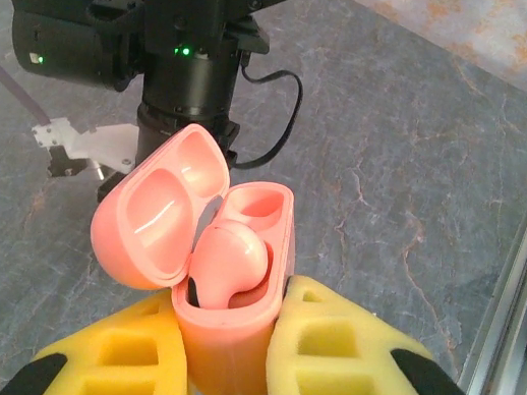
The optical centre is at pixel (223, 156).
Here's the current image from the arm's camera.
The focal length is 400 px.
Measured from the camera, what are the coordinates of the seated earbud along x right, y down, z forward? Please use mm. (1, 18, 73)
